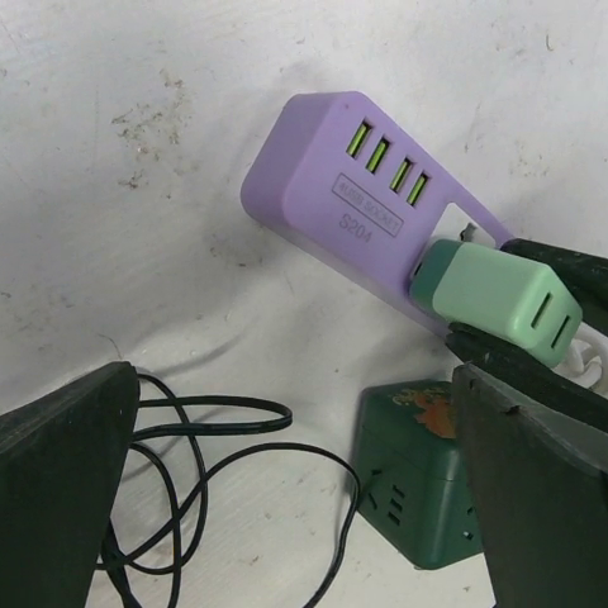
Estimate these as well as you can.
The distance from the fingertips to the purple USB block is 7 cm.
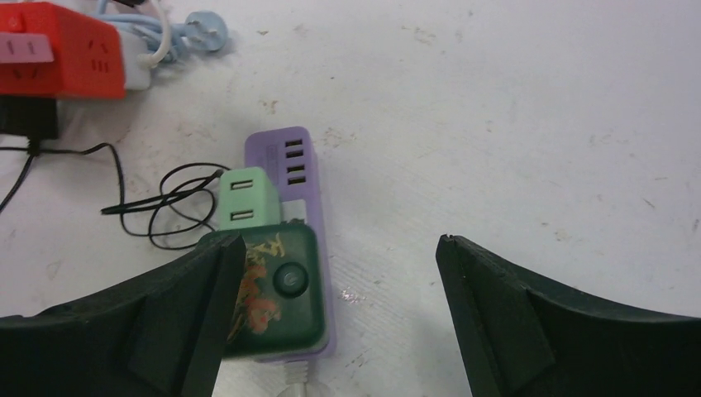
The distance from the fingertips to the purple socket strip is 13 cm.
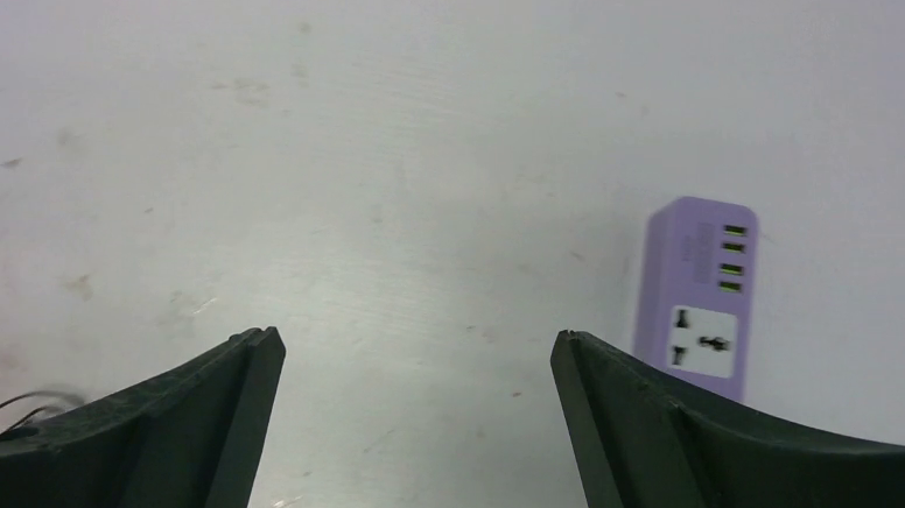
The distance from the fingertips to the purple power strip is 19 cm.
